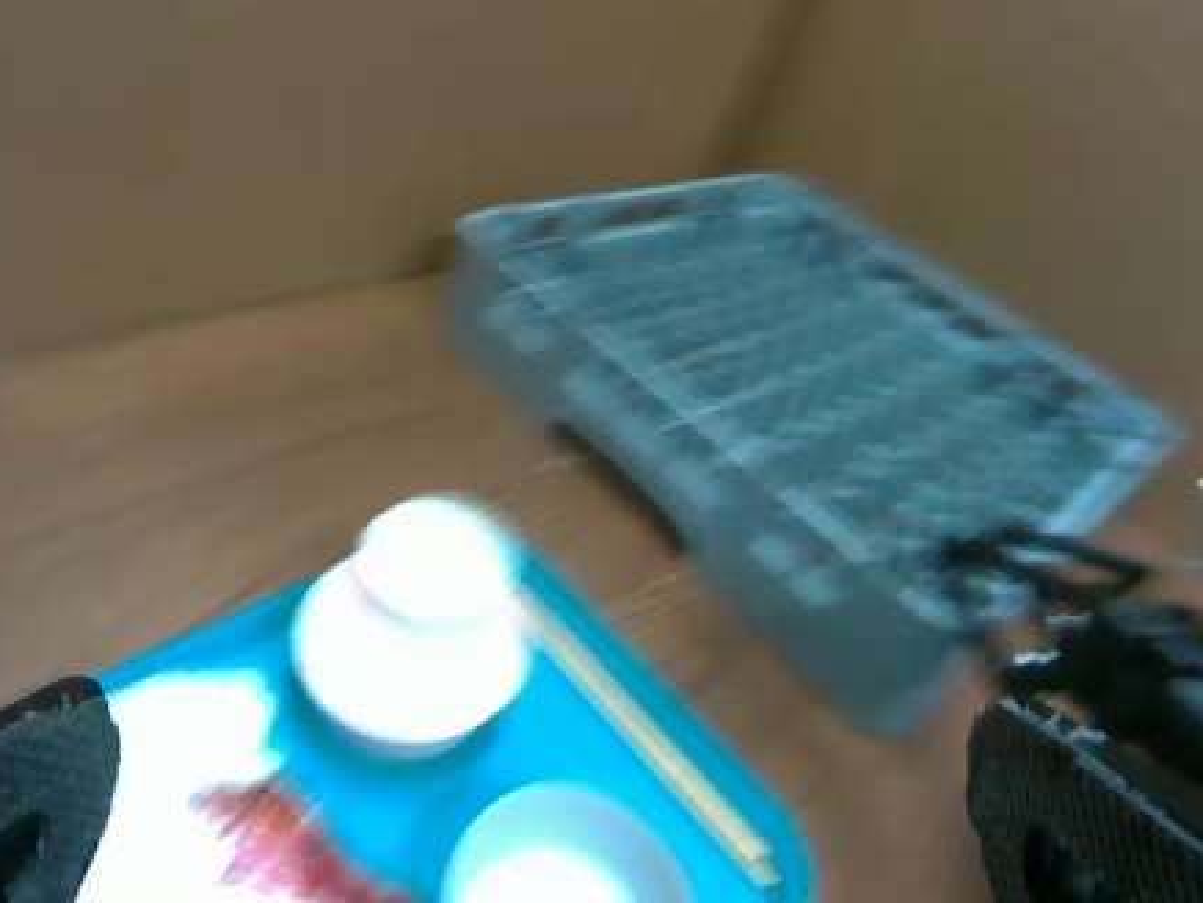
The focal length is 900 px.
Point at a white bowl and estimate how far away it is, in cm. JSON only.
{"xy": [553, 849], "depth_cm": 44.0}
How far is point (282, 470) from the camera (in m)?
0.610
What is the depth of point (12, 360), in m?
0.614
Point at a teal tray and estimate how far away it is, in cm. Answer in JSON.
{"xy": [398, 804], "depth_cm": 45.4}
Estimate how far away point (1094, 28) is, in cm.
83.4
